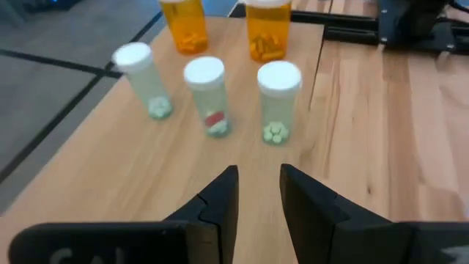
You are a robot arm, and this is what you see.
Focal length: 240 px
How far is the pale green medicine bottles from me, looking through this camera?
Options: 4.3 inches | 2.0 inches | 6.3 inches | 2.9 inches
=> 6.3 inches
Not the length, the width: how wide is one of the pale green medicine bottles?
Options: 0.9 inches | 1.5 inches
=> 0.9 inches
